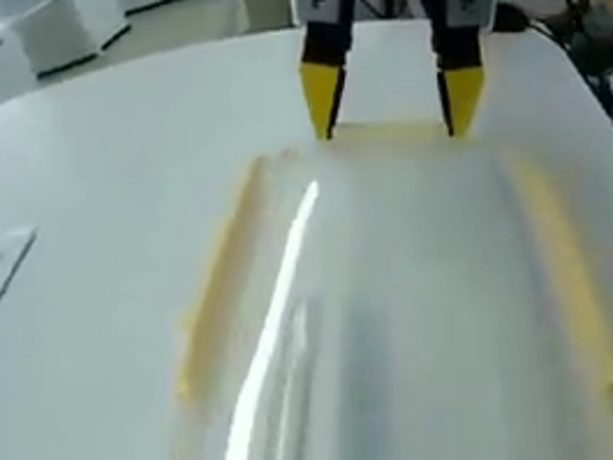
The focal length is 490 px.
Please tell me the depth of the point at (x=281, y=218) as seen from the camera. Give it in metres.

about 0.271 metres

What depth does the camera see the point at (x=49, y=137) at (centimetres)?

about 63.9 centimetres

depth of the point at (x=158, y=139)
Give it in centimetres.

about 52.9 centimetres

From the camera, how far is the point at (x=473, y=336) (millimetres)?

about 201 millimetres

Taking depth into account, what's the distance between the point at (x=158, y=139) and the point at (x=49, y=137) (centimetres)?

about 24.2 centimetres

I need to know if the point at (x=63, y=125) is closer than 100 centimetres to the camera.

yes

